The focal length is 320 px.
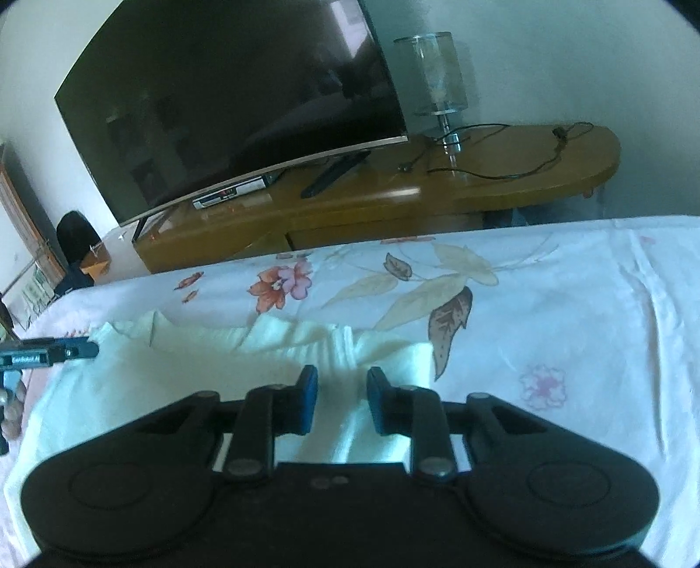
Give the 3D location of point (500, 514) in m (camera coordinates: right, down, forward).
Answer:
(0.026, 0.036, 0.039)

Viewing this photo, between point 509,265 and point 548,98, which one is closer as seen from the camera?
point 509,265

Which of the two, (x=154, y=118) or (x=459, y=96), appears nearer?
(x=459, y=96)

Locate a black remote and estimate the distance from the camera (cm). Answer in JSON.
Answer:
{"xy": [334, 173], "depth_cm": 68.6}

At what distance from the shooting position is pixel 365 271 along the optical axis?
0.253 meters

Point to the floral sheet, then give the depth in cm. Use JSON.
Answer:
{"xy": [546, 315], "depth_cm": 16.1}

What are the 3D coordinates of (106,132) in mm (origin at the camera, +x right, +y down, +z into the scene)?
(-789, -549, 768)

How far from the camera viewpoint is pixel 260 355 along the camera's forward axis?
213 millimetres

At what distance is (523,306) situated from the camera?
0.171 metres

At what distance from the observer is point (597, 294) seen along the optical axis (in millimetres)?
154

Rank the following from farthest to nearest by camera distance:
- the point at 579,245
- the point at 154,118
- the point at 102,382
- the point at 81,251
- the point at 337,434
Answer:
the point at 81,251, the point at 154,118, the point at 102,382, the point at 579,245, the point at 337,434

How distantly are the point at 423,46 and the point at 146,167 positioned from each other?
2.836 ft

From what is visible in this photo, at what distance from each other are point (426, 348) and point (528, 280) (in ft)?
0.296

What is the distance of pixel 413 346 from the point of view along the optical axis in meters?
0.161

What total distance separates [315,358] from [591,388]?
0.152 m

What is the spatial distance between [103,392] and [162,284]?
18.1 cm

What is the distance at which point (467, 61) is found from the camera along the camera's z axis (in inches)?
23.56

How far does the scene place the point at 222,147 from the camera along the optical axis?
0.729 m

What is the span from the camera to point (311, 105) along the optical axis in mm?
597
